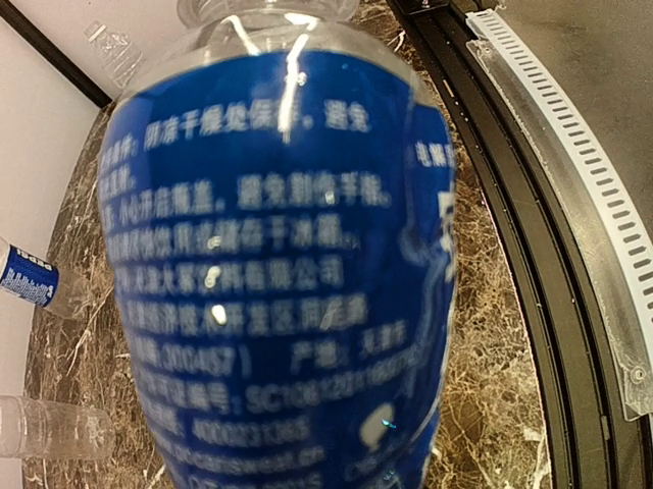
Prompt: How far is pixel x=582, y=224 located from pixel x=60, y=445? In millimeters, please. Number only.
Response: 499

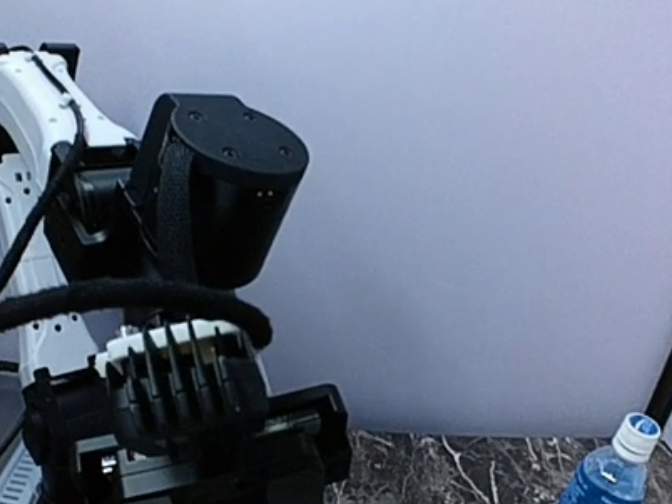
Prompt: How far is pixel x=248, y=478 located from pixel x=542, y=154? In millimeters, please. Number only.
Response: 551

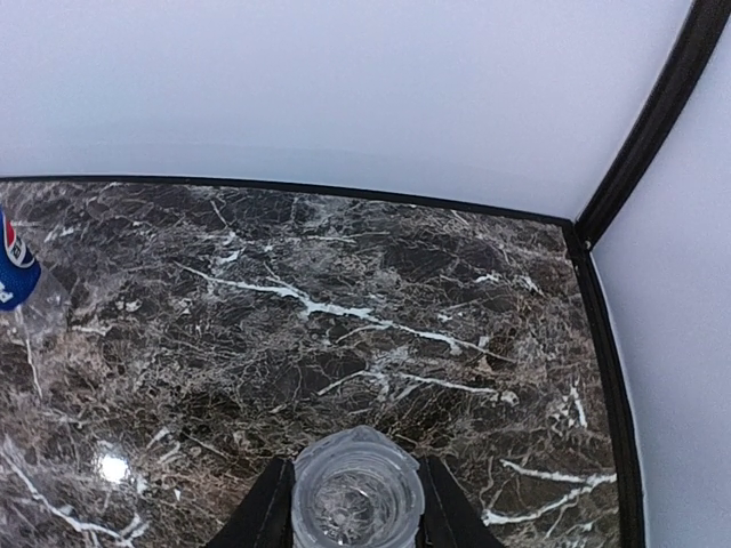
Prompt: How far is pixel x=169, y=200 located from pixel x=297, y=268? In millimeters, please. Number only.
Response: 183

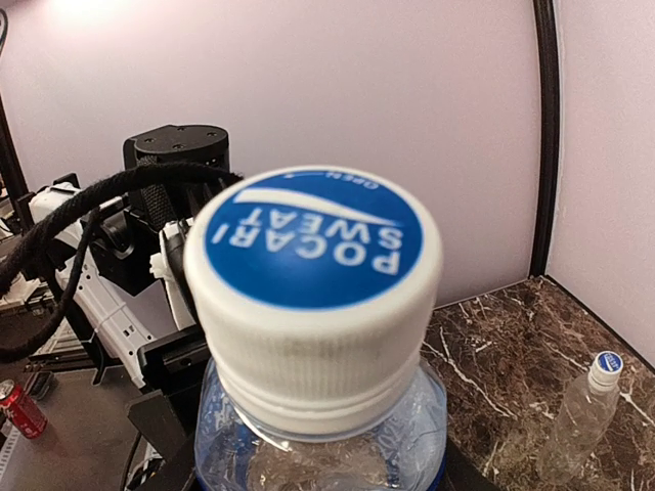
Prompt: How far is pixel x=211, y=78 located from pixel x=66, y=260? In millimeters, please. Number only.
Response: 330

